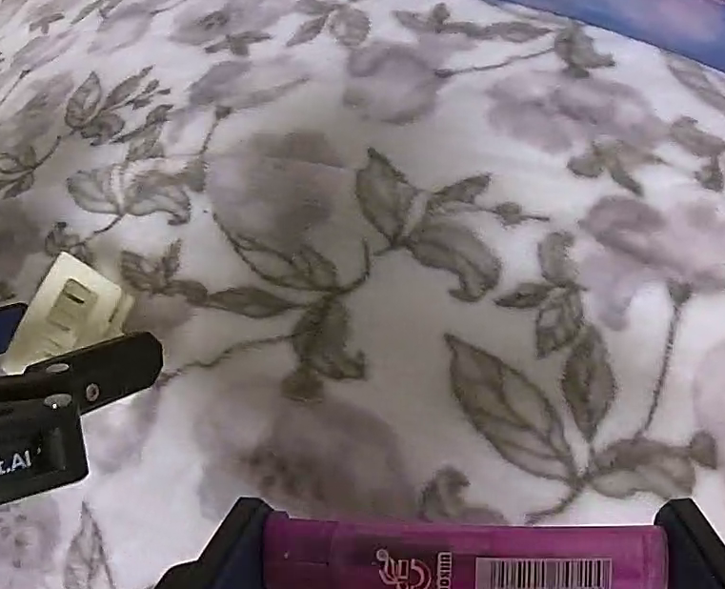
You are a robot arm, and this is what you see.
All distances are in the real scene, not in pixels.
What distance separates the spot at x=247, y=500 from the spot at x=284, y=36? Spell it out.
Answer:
Twenty-six centimetres.
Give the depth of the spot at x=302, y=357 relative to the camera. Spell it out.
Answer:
Twenty centimetres.
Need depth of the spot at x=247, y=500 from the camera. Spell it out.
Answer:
Eleven centimetres.
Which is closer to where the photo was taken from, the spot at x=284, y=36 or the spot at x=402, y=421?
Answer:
The spot at x=402, y=421.
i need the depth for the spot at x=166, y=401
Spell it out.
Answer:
Twenty centimetres.
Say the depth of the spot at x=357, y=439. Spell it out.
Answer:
Eighteen centimetres.
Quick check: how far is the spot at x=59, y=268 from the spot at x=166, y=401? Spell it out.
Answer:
Seven centimetres.
